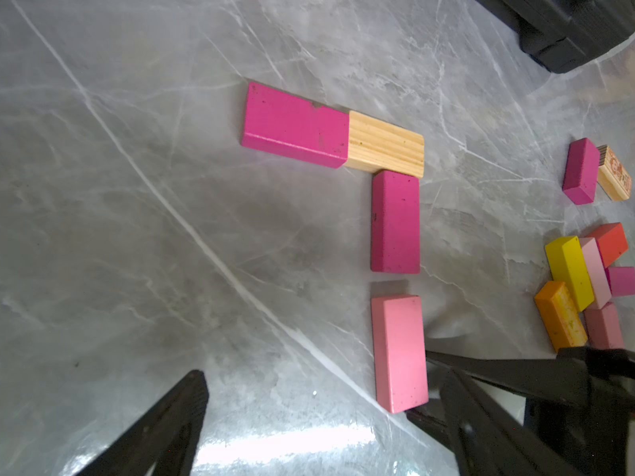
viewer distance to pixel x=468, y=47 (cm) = 23.4
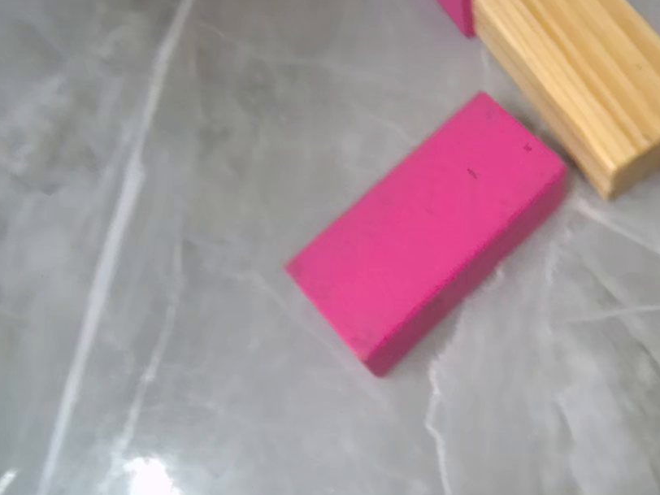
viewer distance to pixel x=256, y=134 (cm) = 16.3
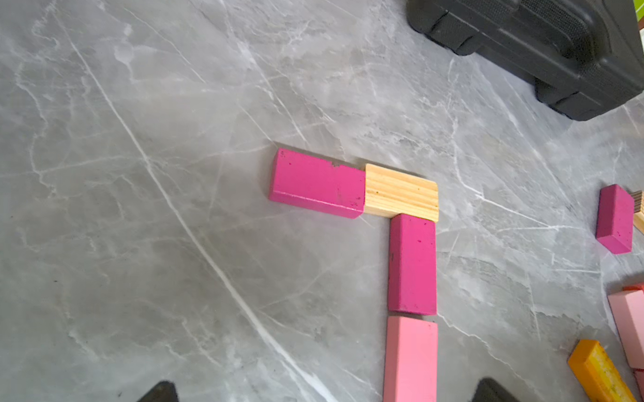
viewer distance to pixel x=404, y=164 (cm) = 24.7
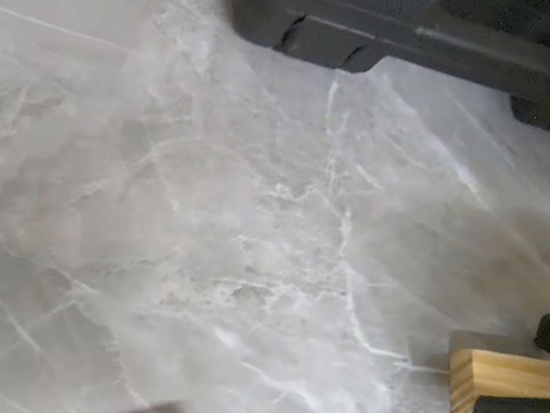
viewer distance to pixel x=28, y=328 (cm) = 17.9
